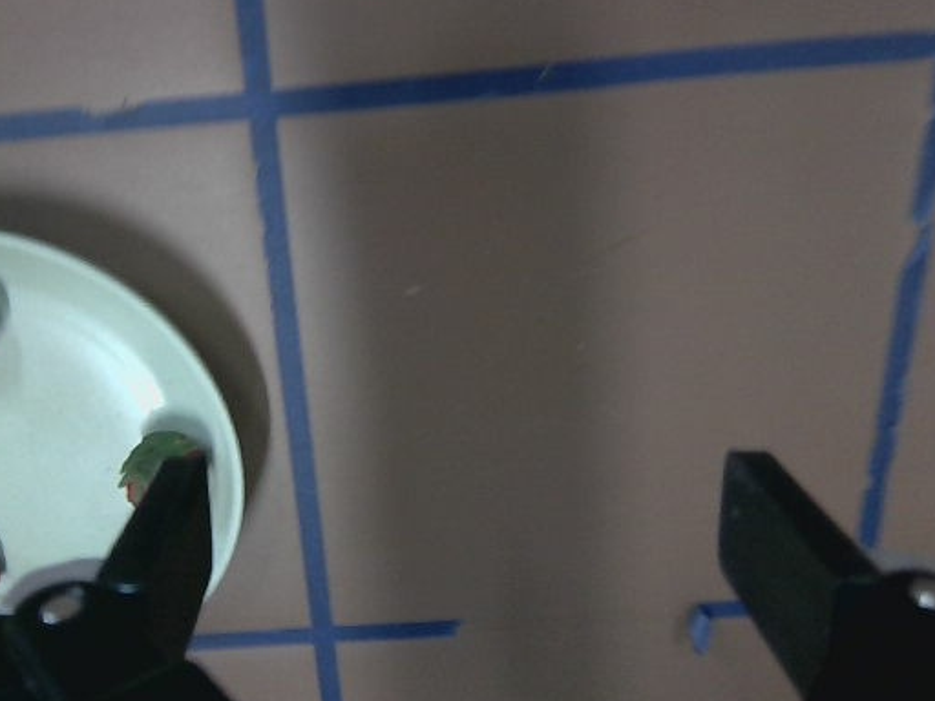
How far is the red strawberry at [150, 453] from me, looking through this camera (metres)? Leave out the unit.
0.322
